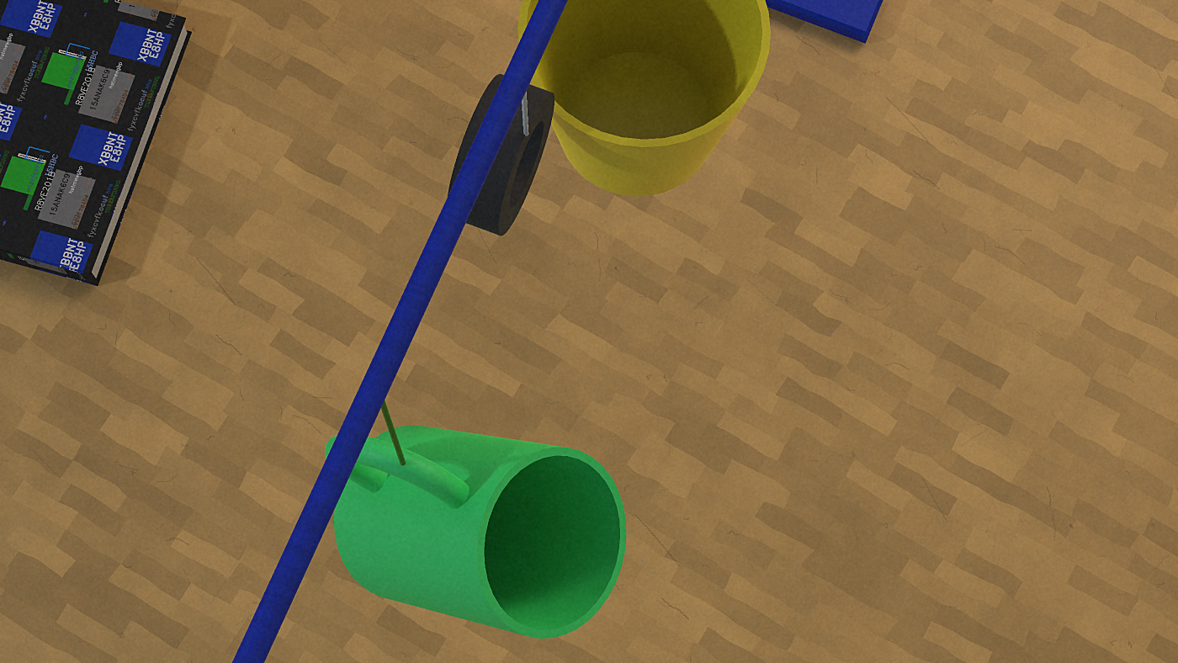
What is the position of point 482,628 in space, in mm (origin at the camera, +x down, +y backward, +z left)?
(152, -1028, 54)

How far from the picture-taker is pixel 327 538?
1.041 metres

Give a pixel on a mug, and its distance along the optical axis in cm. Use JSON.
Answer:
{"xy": [446, 519], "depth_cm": 70.0}

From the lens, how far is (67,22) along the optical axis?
1105mm

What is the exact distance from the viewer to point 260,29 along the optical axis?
44.30 inches

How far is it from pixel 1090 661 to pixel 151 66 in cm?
58.9

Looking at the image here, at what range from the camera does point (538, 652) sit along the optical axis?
3.360 ft

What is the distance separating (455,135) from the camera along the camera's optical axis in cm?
110.7

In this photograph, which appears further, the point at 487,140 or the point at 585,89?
the point at 585,89

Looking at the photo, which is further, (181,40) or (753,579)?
(181,40)

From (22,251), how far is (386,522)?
423 mm

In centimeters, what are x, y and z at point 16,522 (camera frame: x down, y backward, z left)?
(9.9, -104.2, 29.6)

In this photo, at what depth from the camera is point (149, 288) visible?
1.080m

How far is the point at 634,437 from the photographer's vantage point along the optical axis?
1058 mm

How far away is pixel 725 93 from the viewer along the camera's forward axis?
2.544ft

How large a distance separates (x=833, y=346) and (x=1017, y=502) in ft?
0.413

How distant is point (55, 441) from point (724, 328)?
14.07 inches

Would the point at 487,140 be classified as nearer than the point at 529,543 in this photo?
Yes
